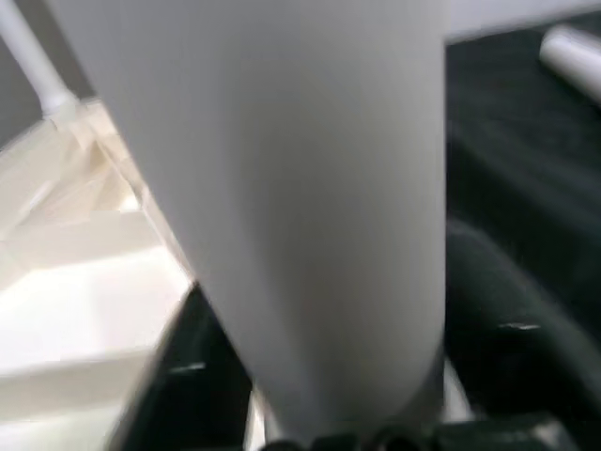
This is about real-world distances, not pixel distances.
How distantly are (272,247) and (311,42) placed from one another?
0.094ft

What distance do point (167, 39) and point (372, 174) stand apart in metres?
0.032

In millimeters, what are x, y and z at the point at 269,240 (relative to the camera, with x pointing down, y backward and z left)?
(3, -57, 5)

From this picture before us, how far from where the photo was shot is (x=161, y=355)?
61mm

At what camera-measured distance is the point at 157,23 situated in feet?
0.141

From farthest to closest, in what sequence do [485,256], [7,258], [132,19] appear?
[7,258] → [485,256] → [132,19]

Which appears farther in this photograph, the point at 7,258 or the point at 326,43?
the point at 7,258

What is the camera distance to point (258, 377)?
64mm

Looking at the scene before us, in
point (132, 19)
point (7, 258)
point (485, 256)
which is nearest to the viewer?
point (132, 19)

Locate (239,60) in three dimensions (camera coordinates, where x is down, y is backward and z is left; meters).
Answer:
(-0.019, -0.046, 0.007)

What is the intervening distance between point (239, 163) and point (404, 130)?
0.024m

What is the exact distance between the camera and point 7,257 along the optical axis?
1.027ft

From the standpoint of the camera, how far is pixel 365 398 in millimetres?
59

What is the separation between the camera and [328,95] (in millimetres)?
49

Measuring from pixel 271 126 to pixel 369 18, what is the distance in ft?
0.057

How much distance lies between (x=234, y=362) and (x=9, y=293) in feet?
1.057

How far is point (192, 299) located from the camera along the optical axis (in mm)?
69

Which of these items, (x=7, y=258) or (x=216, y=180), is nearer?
(x=216, y=180)

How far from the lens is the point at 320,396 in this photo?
0.196 feet

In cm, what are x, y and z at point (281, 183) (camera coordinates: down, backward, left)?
(-0.5, -5.3, 0.3)

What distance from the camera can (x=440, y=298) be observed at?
5.8cm

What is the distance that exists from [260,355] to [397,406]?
0.076ft
